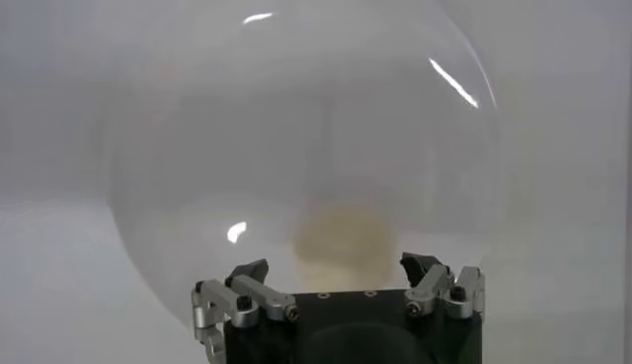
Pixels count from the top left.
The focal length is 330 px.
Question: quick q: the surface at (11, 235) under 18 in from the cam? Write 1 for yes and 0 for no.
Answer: 1

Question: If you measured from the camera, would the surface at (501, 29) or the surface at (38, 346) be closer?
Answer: The surface at (38, 346).

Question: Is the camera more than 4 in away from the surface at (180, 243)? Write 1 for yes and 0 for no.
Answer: 1

